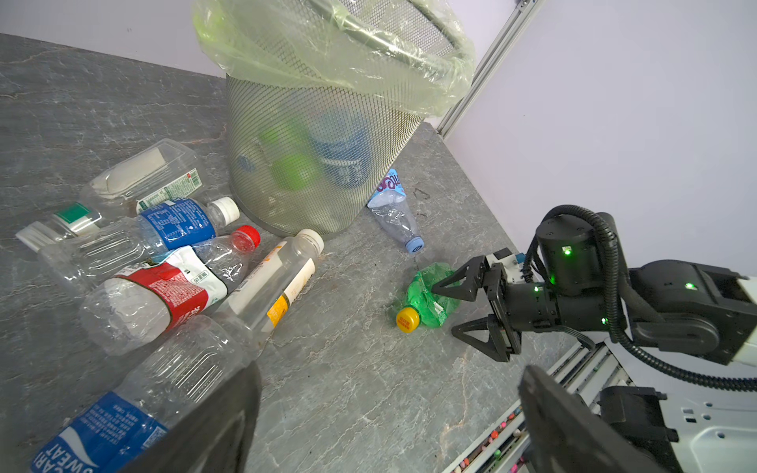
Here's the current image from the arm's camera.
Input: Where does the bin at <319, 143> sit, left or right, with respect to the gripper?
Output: left
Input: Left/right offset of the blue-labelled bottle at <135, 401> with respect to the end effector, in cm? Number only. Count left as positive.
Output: +18.0
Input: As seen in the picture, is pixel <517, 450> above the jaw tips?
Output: no
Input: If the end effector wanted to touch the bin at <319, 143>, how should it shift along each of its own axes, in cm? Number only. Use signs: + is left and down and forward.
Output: +6.2, -4.2, +22.4
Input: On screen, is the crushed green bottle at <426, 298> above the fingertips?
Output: yes
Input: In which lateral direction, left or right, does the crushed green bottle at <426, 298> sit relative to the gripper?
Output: right
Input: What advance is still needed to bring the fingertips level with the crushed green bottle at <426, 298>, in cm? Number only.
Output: 26.0
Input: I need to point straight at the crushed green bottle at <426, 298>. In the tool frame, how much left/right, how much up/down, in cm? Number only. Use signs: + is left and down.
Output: -7.0, +18.0
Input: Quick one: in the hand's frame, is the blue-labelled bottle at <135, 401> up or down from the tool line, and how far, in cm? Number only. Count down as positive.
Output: +10.3
